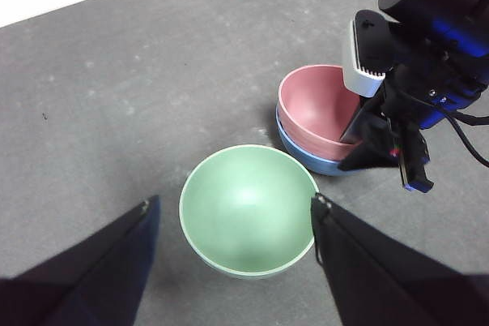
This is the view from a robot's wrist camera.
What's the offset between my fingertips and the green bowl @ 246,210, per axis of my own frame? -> 1 centimeter right, 18 centimeters down, 27 centimeters forward
